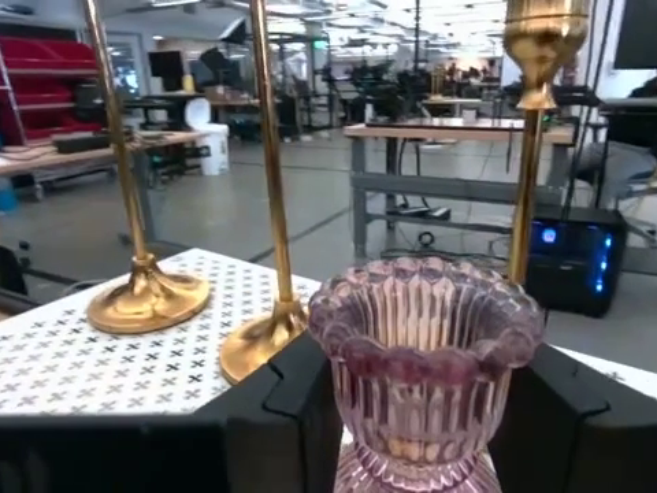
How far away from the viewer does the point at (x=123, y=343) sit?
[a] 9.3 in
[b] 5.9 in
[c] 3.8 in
a
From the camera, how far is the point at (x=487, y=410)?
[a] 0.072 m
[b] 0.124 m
a
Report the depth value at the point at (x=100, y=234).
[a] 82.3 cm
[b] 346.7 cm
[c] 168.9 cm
b
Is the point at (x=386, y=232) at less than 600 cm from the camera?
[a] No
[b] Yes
b
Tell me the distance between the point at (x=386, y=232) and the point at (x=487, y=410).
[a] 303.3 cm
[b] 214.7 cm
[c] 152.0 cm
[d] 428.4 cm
a
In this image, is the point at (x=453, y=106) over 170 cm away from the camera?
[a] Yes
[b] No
a
